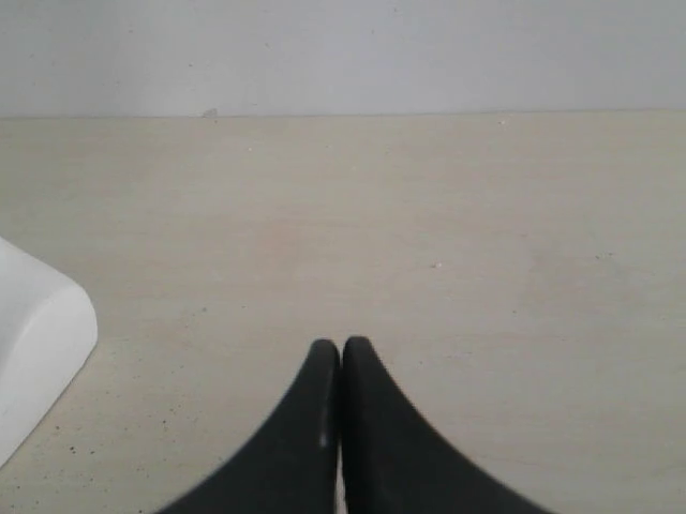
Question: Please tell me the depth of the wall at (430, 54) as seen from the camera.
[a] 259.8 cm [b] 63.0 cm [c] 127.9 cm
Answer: b

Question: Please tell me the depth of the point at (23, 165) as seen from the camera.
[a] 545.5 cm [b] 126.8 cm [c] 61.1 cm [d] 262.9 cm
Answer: c

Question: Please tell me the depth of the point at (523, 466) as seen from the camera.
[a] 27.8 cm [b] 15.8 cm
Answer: a

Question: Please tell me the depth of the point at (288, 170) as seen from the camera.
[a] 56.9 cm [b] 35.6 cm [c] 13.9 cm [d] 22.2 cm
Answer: a

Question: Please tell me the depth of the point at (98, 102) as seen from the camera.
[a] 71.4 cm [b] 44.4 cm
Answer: a

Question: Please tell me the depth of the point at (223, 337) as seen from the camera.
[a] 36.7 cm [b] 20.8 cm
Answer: a

